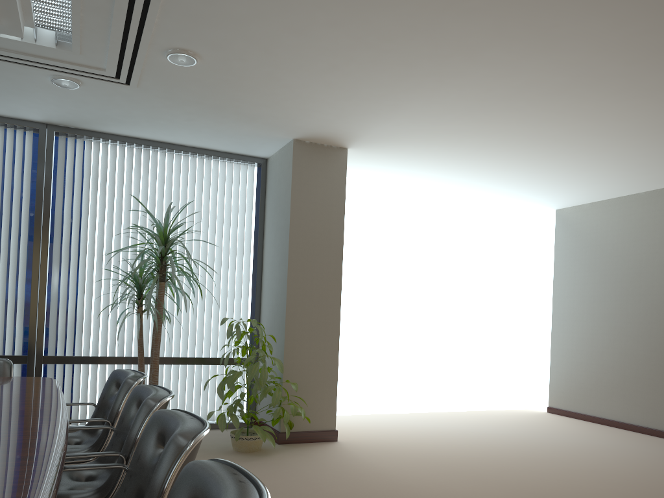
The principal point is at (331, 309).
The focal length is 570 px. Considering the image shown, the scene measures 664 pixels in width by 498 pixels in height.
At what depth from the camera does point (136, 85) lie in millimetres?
4491

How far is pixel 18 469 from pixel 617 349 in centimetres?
742

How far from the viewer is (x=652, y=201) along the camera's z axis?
7.14 m

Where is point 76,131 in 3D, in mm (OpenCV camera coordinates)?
(-2533, -1762, 5663)

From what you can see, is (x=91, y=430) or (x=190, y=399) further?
(x=190, y=399)

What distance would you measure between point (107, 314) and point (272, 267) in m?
1.76

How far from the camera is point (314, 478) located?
14.8 feet

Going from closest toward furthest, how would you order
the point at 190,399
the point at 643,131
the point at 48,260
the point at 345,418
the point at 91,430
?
the point at 91,430 → the point at 643,131 → the point at 48,260 → the point at 190,399 → the point at 345,418

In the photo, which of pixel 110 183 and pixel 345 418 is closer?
pixel 110 183

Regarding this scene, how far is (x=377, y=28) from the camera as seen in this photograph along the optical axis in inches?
137

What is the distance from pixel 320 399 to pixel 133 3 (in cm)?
383

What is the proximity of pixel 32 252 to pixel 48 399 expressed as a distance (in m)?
3.04

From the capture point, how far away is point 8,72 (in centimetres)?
438

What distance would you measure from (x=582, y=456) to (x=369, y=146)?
378 centimetres

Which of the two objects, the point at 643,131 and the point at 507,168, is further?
the point at 507,168

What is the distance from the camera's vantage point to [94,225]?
19.1ft

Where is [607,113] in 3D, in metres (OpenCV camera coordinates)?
(2.26, -1.61, 4.67)

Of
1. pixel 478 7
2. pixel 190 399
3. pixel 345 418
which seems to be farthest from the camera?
pixel 345 418

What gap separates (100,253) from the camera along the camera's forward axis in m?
5.86

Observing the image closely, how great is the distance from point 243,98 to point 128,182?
193cm

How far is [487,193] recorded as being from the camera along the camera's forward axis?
304 inches

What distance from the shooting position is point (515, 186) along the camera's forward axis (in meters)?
7.26

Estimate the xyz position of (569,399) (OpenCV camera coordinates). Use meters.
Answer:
(3.40, 1.29, 8.19)
